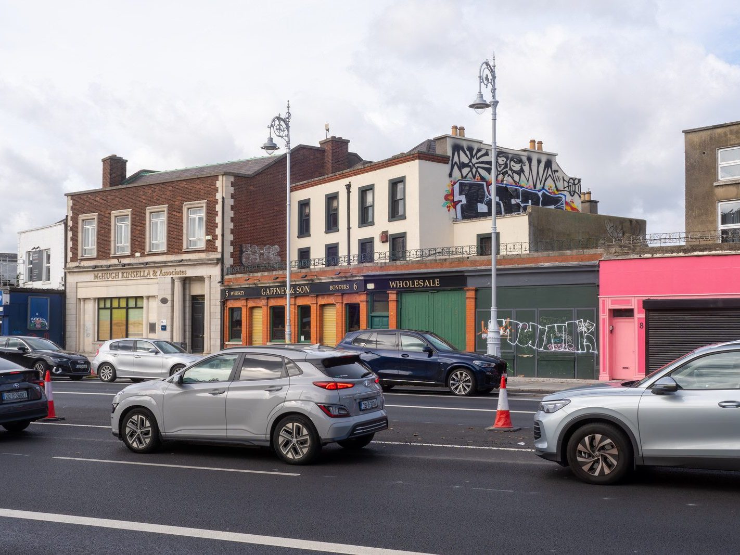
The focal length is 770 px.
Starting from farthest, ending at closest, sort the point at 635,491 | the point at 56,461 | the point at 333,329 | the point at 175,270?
1. the point at 175,270
2. the point at 333,329
3. the point at 56,461
4. the point at 635,491

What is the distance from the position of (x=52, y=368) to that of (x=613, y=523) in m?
21.9

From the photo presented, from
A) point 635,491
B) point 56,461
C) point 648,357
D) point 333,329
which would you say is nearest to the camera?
point 635,491

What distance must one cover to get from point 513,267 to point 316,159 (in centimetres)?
1821

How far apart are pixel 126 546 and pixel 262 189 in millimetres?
34926

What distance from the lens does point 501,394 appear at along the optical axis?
1246 centimetres

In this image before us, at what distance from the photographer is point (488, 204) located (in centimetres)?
3578

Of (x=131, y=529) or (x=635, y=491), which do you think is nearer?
(x=131, y=529)

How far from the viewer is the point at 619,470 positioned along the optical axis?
838 cm

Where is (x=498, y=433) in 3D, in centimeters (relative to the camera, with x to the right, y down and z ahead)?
(207, 251, 1248)

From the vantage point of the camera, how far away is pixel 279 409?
392 inches

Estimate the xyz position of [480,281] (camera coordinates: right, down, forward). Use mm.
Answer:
(3942, 148, 27531)

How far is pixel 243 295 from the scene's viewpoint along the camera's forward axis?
36.9 metres

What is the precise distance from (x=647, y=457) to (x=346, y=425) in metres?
3.65

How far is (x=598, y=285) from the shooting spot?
24.8 m

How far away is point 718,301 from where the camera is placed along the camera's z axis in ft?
74.6

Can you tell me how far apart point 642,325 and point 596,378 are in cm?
223

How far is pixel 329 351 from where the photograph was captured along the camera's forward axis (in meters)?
10.9

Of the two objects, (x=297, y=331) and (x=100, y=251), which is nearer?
(x=297, y=331)

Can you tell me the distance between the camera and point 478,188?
35.7 metres

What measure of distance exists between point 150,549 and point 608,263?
2083 cm

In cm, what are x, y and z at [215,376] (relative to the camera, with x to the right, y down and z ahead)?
(-211, 136, 1056)

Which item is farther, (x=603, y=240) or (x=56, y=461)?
(x=603, y=240)
